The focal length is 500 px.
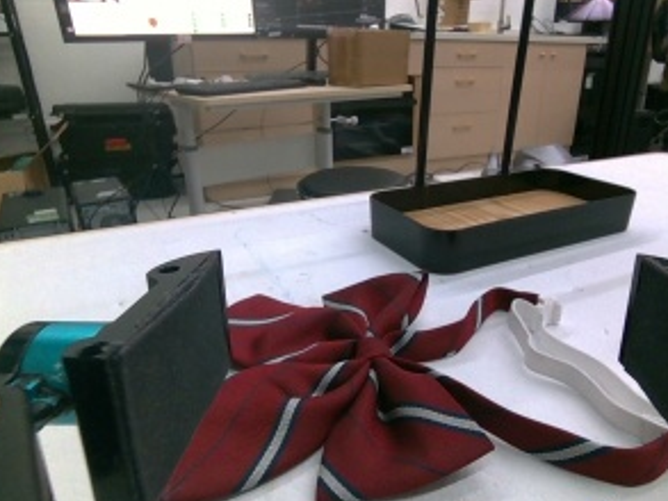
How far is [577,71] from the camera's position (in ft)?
10.23

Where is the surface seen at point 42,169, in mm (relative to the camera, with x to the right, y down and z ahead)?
(-1339, -374, 2384)

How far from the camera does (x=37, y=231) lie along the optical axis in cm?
131.8

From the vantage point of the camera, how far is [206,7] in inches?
63.56

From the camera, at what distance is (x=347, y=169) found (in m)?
1.50

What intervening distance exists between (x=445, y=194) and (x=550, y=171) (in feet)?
0.38

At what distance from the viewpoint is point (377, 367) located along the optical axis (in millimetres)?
195

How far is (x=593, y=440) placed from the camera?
17.3 cm

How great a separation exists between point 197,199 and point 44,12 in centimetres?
160.6

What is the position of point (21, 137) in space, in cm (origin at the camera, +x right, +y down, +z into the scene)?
(-156.7, -57.0, 261.4)

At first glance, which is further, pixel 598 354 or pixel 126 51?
pixel 126 51

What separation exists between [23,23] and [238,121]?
4.044 ft

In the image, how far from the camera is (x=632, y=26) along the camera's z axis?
4.742 feet

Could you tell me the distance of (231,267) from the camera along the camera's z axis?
327 mm

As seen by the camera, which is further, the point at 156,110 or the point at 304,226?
the point at 156,110

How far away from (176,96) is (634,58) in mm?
1394

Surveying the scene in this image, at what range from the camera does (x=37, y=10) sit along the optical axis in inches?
102.25

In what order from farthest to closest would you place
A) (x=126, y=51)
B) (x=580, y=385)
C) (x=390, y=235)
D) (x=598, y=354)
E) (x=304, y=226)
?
(x=126, y=51) → (x=304, y=226) → (x=390, y=235) → (x=598, y=354) → (x=580, y=385)

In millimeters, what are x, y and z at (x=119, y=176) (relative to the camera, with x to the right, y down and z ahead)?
(-1096, -383, 2638)

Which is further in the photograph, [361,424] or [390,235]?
[390,235]

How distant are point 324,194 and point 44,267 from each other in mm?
979

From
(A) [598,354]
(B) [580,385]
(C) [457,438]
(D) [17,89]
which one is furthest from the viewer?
(D) [17,89]

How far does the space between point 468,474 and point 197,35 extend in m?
1.74
